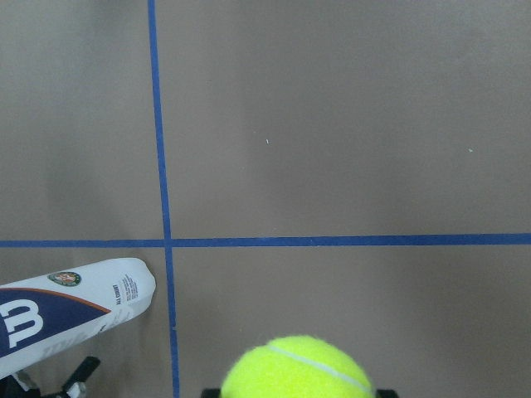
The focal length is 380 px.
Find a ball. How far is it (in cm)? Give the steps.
Location: (295, 366)
Opposite edges: (233, 366), (359, 366)
Span in the image = 359 - 233 = 126 px
Physical span ≈ 5.1 cm
Distance from the camera = focal length · physical span / span in the image = 380 · 5.1 / 126 = 15.4 cm
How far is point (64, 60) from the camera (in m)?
0.539
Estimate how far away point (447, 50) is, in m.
0.363
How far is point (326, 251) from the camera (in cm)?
41.1
